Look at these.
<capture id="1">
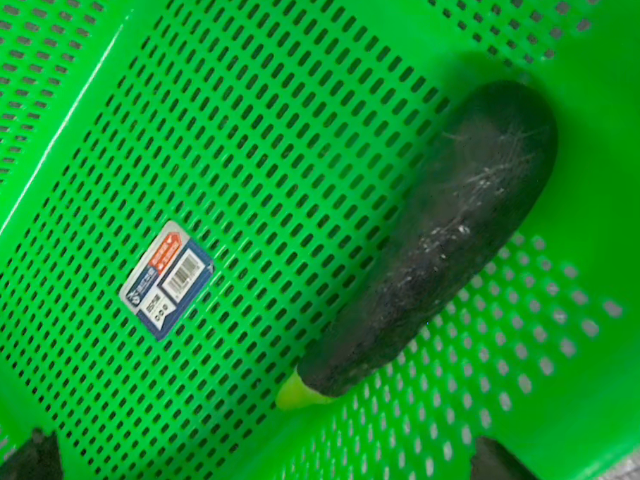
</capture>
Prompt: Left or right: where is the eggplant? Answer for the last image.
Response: right

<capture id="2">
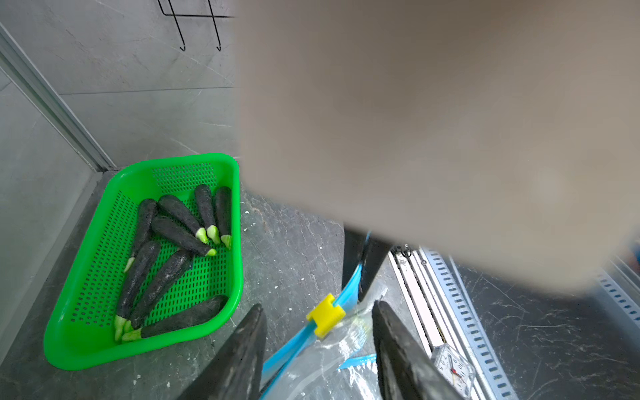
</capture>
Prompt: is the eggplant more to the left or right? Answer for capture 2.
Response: left

